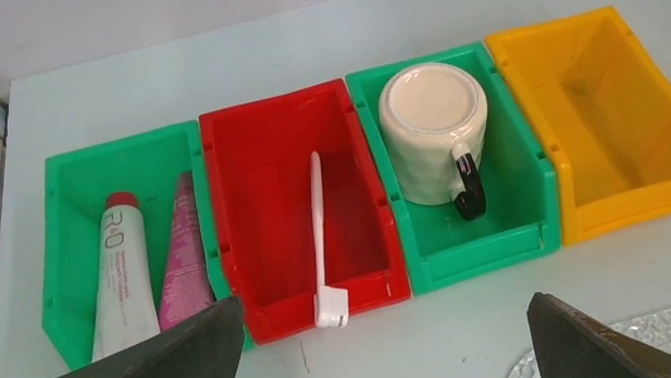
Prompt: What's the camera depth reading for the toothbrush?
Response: The photo places the toothbrush at a depth of 0.348 meters.

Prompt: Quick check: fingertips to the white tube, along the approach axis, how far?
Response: Depth-wise, along the approach, the white tube lies in front of the fingers by 0.106 meters.

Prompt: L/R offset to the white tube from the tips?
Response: The lateral offset of the white tube from the gripper fingertips is 0.195 meters to the left.

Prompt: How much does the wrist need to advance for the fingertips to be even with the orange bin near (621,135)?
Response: Looking down the gripper's axis, the fingertips are behind the orange bin by 0.274 meters.

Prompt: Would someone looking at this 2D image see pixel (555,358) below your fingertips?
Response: Yes.

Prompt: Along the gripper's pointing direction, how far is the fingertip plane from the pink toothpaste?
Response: Depth-wise, along the approach, the pink toothpaste lies in front of the fingers by 0.116 meters.

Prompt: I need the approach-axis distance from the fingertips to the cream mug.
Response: Measured along the approach axis, the fingertips are short of the cream mug by 0.236 meters.

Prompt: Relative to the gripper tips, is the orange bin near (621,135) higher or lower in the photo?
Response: The orange bin near (621,135) is higher in the photo.

